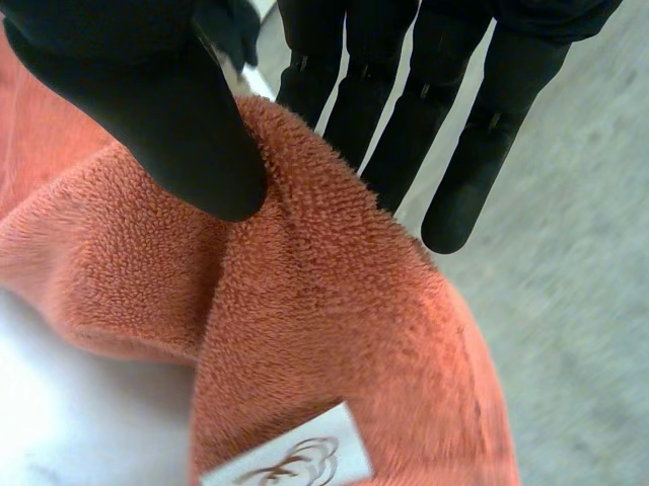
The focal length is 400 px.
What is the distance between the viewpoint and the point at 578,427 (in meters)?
0.456

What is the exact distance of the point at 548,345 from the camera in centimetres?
48.3

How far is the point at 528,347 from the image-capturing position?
0.497 metres

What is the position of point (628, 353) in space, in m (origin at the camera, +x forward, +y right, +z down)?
(0.432, 0.336, 0.125)

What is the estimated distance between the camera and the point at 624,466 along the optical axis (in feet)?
1.409

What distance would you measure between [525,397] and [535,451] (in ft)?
0.204

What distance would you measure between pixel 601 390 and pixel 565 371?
0.038 meters

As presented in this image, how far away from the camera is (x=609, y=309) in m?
0.444

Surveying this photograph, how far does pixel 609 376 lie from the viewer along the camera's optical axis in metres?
0.440

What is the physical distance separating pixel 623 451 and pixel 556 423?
6.4 centimetres

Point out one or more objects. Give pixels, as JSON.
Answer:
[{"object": "sewn label", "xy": [289, 461]}]

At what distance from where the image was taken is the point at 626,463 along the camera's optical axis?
42.9 centimetres

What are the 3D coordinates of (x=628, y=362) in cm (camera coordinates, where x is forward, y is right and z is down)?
(43.1, 33.5, 13.5)

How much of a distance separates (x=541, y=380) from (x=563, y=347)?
49 mm

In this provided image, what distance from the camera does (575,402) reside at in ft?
1.508
